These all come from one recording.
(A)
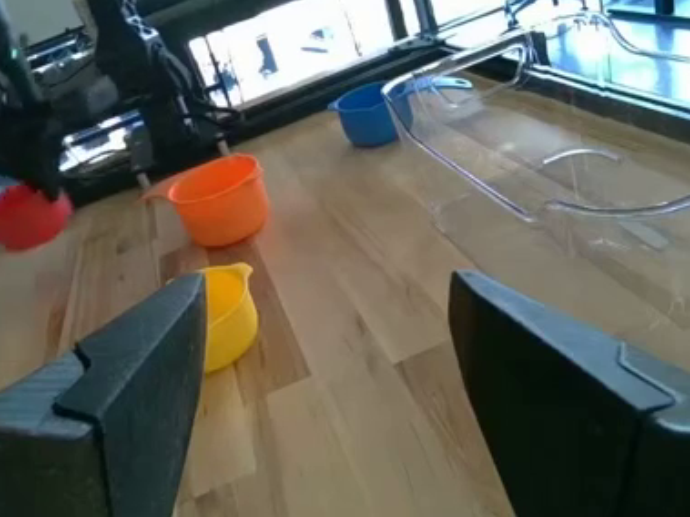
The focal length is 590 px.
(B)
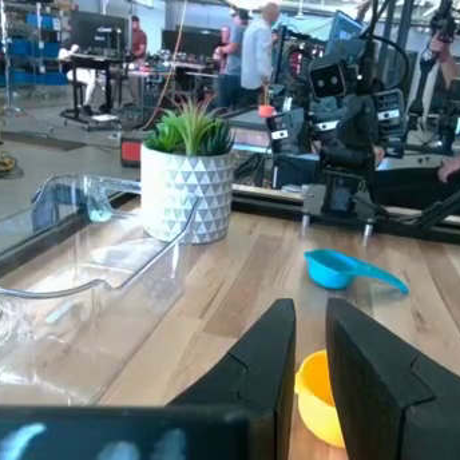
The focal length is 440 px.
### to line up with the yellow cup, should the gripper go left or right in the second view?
right

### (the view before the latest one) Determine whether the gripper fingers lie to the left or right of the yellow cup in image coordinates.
right

